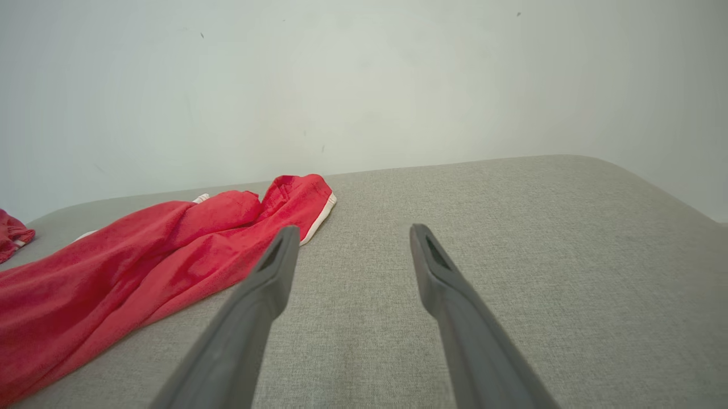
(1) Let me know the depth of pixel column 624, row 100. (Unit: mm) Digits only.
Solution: 509
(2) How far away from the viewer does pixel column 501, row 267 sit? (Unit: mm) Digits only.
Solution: 232
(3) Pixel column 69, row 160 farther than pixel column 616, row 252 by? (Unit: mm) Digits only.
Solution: 440
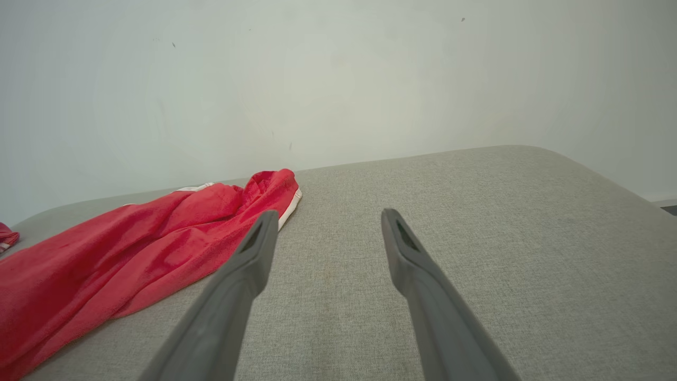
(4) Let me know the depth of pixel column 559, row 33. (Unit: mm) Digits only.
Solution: 474
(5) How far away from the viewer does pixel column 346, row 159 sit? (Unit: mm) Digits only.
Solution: 619
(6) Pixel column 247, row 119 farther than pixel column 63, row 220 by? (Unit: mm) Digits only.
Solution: 157
